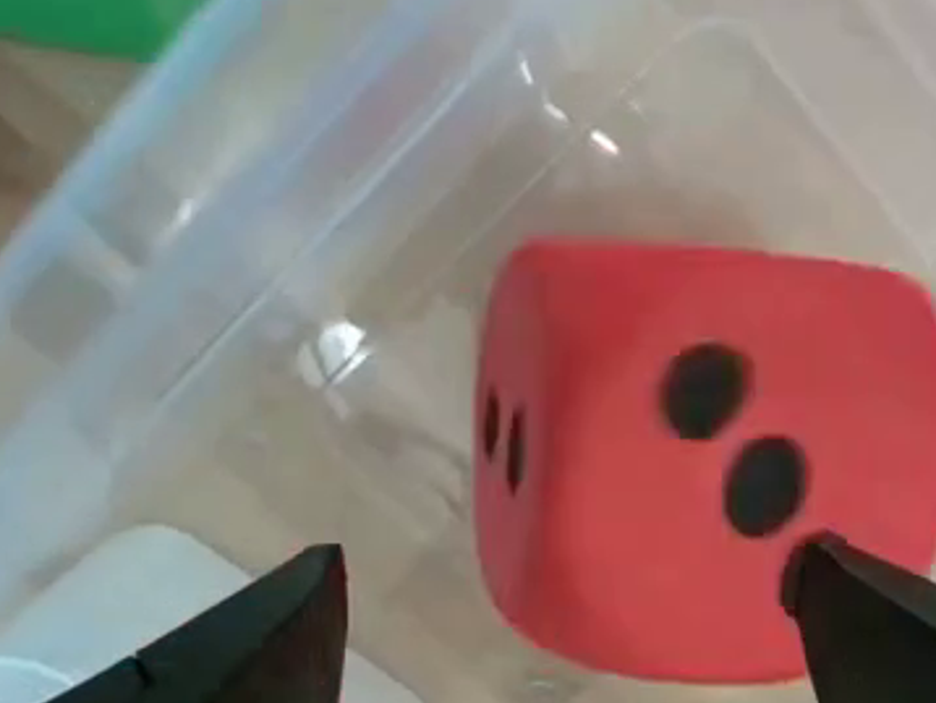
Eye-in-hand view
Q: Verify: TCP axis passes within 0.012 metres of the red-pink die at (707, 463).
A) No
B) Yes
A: A
